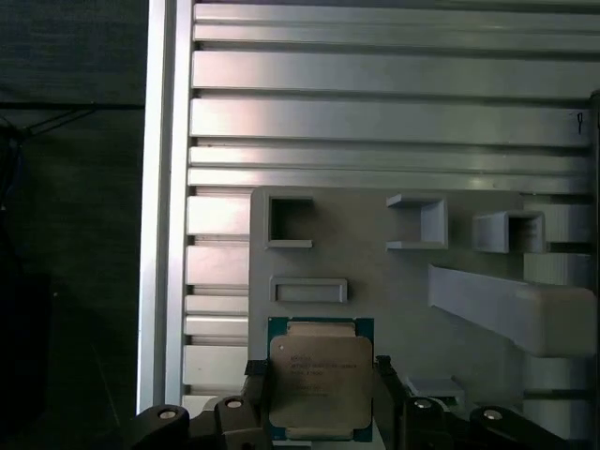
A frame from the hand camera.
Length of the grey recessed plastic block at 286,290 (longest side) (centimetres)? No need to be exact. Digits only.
6
